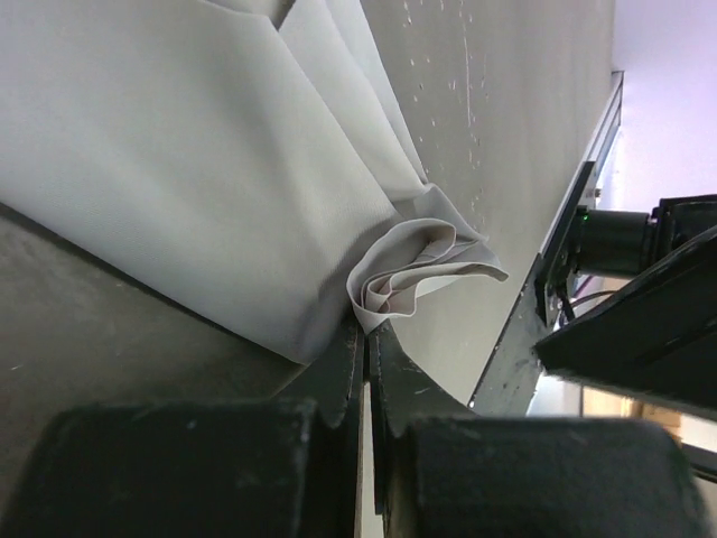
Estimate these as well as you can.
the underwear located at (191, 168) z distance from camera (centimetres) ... 9.5
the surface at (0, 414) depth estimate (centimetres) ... 7.4
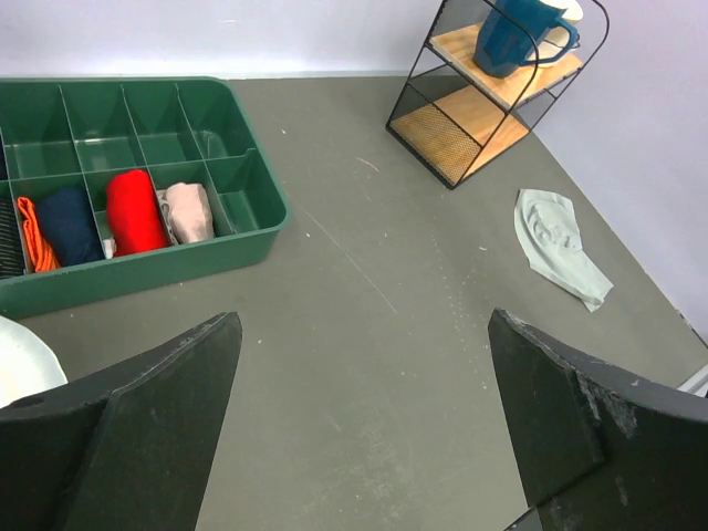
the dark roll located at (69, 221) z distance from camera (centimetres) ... 39.4
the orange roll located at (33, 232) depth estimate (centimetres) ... 38.7
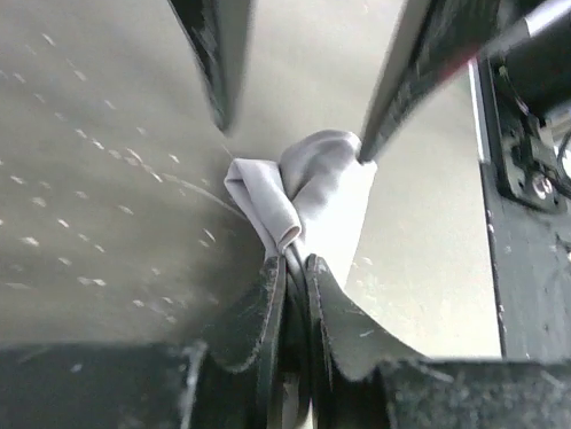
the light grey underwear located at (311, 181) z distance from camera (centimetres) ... 16.5
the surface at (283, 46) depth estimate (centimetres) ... 23.3
